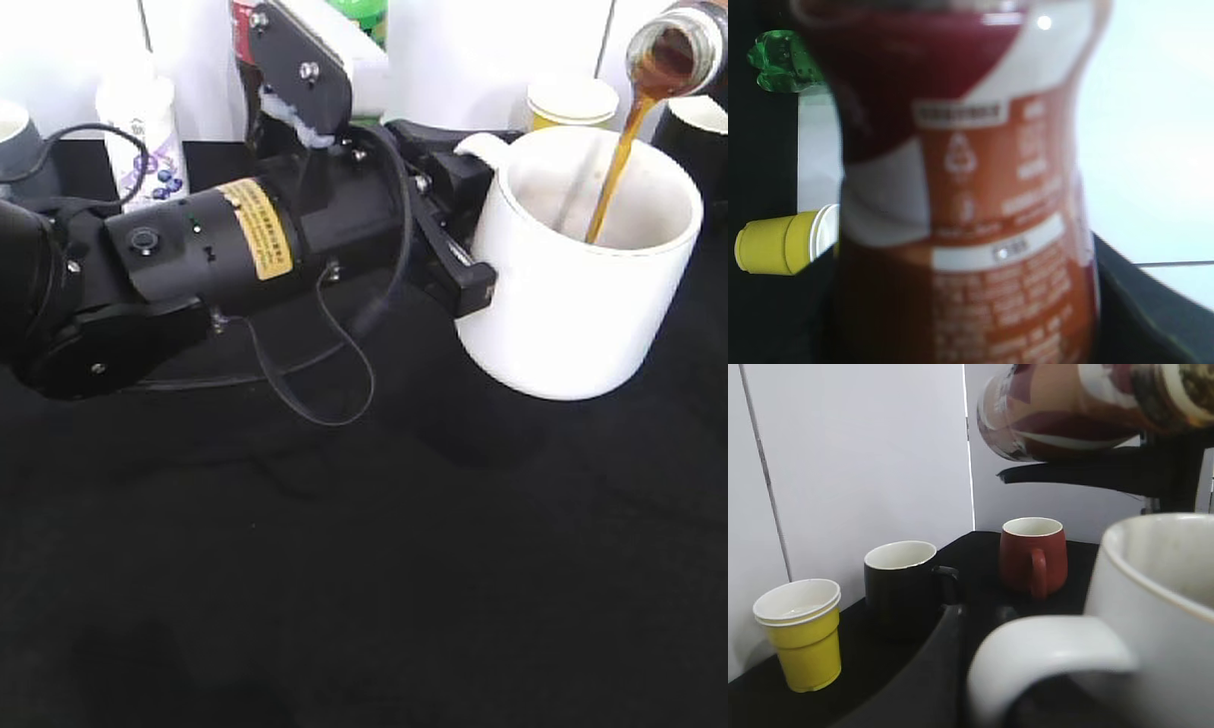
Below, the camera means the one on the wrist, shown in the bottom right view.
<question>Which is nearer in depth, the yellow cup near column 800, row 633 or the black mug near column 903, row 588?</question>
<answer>yellow cup</answer>
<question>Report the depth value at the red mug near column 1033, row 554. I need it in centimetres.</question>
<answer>47.2</answer>
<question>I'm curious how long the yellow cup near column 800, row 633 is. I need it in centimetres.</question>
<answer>10.4</answer>
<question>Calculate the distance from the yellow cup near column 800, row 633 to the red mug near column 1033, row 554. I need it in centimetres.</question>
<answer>27.7</answer>
